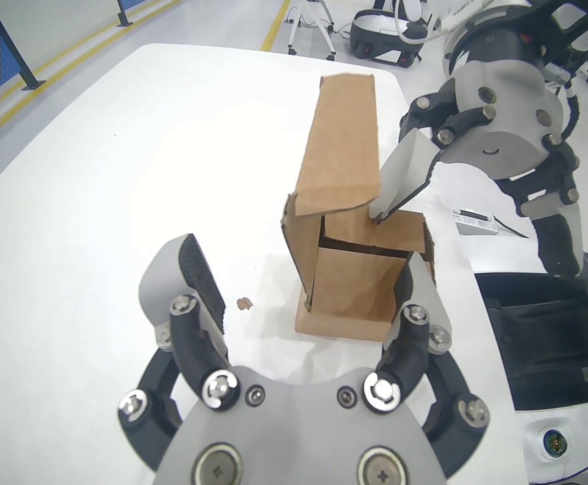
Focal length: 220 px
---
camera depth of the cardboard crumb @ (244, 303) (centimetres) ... 20
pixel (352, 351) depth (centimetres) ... 19
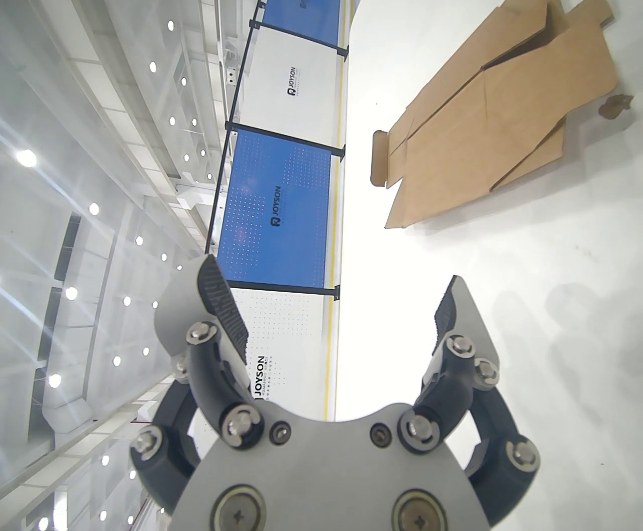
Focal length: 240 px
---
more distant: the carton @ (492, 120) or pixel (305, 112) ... pixel (305, 112)
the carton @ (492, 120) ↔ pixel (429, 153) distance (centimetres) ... 5
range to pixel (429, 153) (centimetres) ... 18
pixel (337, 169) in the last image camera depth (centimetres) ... 257
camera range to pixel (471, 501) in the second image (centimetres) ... 5
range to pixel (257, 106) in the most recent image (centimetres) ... 241
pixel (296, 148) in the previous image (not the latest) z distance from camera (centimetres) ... 32
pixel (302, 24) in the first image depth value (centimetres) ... 254
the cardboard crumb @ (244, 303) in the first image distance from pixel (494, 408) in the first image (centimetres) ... 23
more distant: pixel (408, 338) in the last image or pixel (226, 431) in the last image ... pixel (408, 338) in the last image
